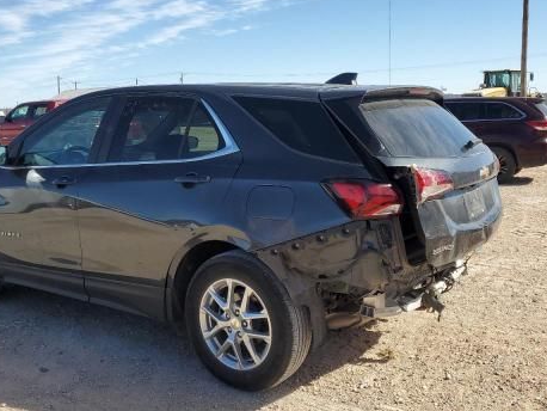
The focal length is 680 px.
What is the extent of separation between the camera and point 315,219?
3.62 meters

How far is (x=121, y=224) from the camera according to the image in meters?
4.37

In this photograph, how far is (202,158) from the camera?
411cm

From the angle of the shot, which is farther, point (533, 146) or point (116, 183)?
point (533, 146)

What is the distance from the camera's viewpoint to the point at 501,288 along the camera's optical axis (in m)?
5.95

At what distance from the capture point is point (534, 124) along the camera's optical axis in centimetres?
1302

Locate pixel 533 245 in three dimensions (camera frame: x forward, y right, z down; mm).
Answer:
(7593, 2866, 439)

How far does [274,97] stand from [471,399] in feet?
6.74

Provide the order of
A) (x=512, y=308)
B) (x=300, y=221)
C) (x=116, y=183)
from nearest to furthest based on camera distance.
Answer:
(x=300, y=221) < (x=116, y=183) < (x=512, y=308)

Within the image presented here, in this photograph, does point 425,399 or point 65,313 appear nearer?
point 425,399

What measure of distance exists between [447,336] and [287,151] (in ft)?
6.41

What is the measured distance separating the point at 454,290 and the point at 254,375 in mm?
2647

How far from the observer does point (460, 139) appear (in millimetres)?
4452

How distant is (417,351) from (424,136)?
1.46 m

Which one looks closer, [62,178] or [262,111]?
[262,111]

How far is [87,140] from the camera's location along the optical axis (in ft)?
15.7

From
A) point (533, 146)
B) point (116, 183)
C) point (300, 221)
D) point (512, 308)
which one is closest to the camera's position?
point (300, 221)

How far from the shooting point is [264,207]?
12.3ft

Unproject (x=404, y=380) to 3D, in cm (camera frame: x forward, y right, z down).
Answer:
(414, 78, 105)

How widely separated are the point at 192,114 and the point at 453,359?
229 centimetres

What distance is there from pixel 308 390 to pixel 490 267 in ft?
10.9

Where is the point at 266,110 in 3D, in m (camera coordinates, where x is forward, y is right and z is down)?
(4.02, -0.04, -0.56)

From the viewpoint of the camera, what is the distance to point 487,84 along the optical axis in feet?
122
